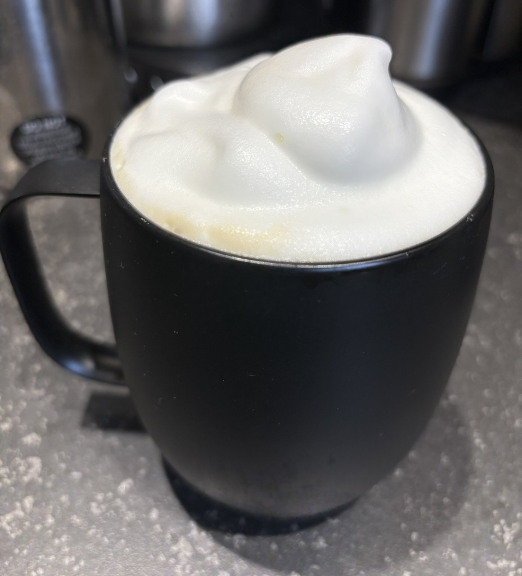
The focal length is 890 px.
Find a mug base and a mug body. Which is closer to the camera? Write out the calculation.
Mug base: at (235, 515), depth ≈ 25.4 cm
Mug body: at (285, 355), depth ≈ 19.6 cm
Depths: 19.6 < 25.4
Closer to the camera: mug body
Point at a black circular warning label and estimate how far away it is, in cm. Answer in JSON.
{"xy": [48, 139], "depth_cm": 37.8}
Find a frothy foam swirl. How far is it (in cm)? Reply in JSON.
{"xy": [301, 155], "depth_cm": 19.5}
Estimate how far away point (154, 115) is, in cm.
21.8
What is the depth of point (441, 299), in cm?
20.1
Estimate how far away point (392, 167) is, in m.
0.199
